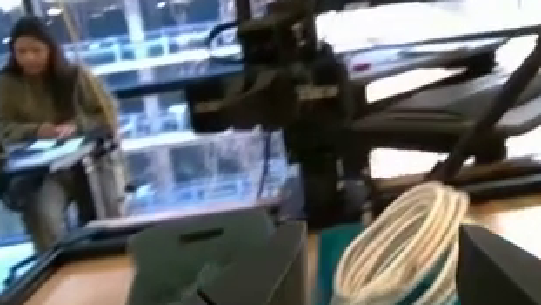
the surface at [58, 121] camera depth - 248 centimeters.
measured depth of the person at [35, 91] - 249 centimeters.
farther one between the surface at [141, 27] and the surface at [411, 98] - The surface at [141, 27].
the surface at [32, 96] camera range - 248 centimeters.
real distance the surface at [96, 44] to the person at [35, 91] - 106 centimeters.
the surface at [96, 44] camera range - 347 centimeters.
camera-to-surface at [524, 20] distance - 328 centimeters.
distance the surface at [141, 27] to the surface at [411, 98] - 265 centimeters.
